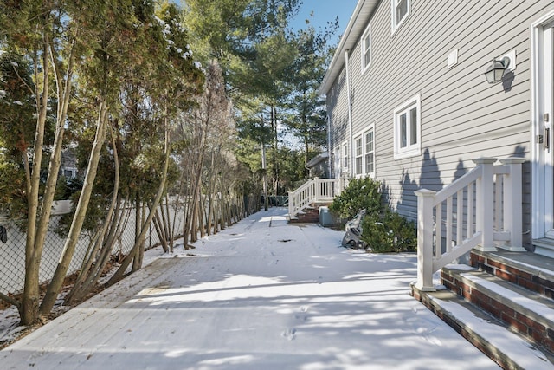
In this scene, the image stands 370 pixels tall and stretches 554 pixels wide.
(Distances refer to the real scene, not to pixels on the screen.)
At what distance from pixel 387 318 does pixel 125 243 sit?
190 inches

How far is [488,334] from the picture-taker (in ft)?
6.49

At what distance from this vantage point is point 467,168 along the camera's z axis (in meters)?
4.00

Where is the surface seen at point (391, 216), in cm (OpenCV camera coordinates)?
(202, 55, 554)

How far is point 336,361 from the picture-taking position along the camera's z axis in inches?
74.1

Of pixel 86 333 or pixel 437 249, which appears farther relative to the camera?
pixel 437 249

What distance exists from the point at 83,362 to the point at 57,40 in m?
2.56

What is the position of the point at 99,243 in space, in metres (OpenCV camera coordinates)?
(-1.89, 0.62, 3.35)

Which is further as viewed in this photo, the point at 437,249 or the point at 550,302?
the point at 437,249

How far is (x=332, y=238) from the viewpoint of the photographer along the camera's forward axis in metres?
6.80

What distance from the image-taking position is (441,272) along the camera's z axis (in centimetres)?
300

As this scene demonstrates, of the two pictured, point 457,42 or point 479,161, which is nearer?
point 479,161

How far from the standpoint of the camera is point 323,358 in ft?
6.32

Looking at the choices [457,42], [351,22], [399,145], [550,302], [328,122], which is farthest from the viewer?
[328,122]

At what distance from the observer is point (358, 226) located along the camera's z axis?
5.83m

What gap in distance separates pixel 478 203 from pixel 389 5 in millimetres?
5411

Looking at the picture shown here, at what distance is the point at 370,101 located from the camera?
315 inches

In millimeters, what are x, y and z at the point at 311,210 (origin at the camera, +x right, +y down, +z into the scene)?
(1148, 843, 10562)

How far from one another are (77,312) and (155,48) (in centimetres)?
259

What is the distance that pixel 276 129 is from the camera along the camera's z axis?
2528cm

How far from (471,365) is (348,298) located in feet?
3.95

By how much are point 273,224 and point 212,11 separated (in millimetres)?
8322

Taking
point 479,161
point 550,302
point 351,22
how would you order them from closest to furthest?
point 550,302 → point 479,161 → point 351,22
